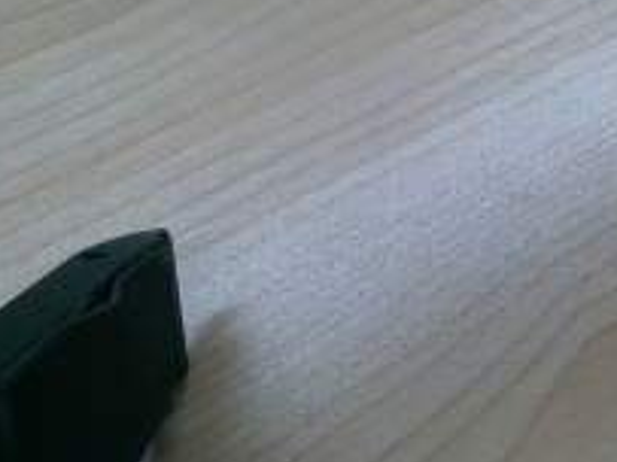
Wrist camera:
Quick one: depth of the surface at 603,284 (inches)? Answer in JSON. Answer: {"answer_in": 3.9}
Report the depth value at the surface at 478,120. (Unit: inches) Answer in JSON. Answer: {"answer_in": 4.5}
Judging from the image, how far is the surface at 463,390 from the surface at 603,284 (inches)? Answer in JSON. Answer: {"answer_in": 1.1}
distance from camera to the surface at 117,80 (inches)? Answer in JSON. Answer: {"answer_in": 5.1}
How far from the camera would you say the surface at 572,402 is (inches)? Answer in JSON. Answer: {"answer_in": 3.7}
